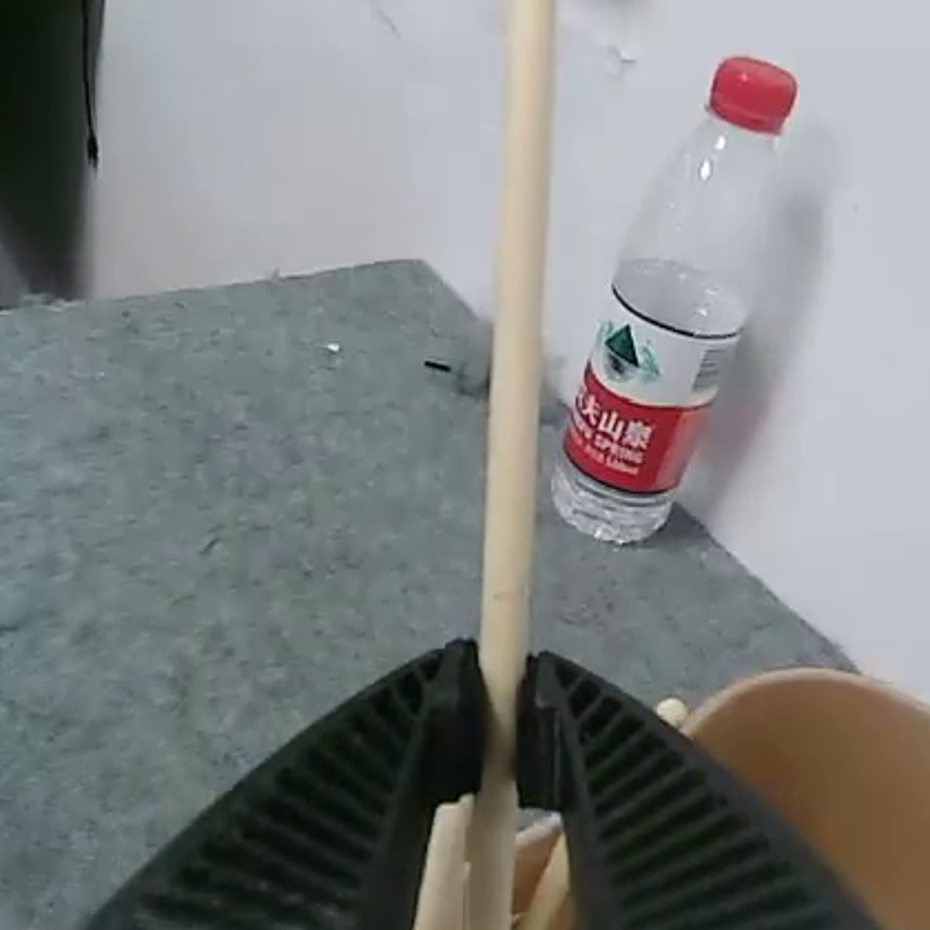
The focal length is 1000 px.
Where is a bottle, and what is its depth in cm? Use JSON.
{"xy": [687, 282], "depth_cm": 41.7}
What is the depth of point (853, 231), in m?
0.415
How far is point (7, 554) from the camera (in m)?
0.409
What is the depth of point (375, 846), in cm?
9.0
